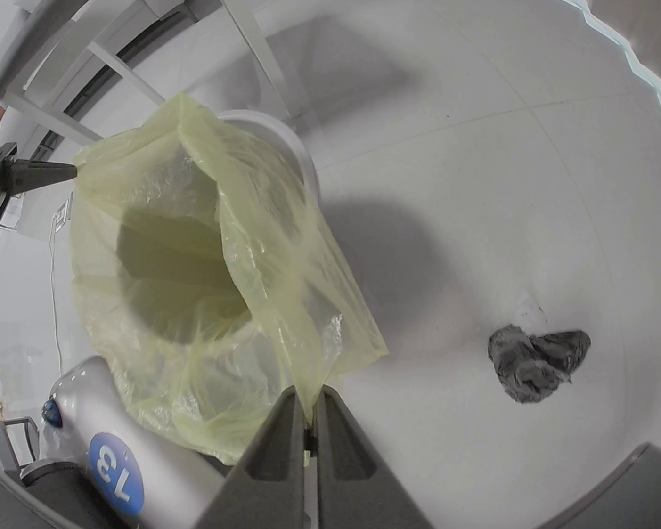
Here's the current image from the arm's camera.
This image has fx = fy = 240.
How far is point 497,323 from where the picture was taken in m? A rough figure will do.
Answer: 0.33 metres
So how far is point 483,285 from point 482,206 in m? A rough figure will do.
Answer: 0.13 metres
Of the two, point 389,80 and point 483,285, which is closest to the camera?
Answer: Point 483,285
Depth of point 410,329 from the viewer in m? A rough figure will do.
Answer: 0.36 metres
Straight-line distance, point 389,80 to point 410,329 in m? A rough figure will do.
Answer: 0.48 metres
